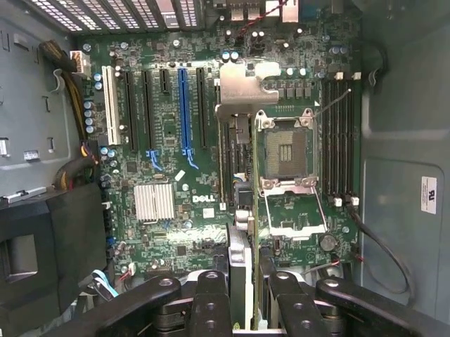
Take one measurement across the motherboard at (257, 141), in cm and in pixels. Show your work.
Physical size ≈ 30.5 cm
Opposite edges: (99, 153), (358, 134)
Apparent size = √((358 - 99)² + (153 - 134)²) = 260 px
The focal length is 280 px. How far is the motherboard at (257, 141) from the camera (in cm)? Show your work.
Distance = focal length × physical size / apparent size = 280 × 30.5 / 260 = 32.8 cm
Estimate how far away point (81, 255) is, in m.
0.256
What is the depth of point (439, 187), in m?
0.219
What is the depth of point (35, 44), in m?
0.246
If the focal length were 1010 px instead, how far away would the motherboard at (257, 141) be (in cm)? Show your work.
Distance = focal length × physical size / apparent size = 1010 × 30.5 / 260 = 118.5 cm
